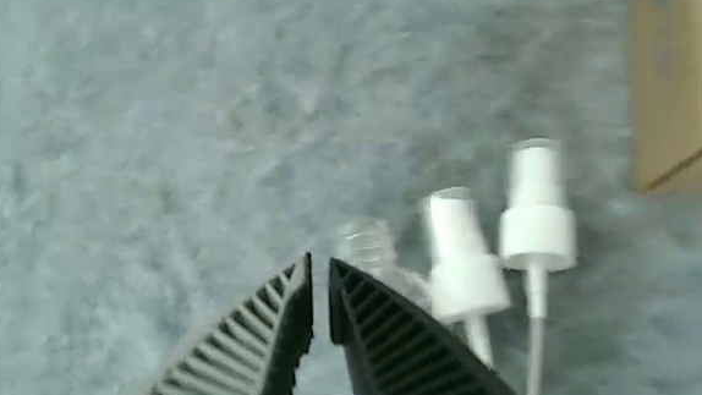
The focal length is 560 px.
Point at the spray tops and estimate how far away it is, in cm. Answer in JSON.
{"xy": [461, 259], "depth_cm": 16.4}
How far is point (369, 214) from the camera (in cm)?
18.5
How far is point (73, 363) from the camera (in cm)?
17.4
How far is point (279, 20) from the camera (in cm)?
19.3
